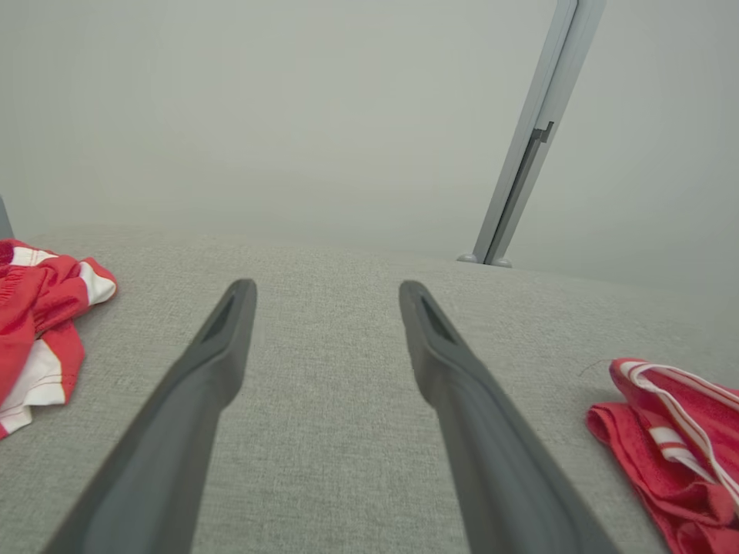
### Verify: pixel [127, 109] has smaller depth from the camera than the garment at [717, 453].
no

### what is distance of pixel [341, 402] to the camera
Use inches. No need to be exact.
9 in

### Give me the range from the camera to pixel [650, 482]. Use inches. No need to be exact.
8 in

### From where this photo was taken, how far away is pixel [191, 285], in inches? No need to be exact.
12 in

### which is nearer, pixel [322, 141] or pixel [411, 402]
pixel [411, 402]

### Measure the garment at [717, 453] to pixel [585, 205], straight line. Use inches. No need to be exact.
23 in

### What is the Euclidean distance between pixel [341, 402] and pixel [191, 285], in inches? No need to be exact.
7 in

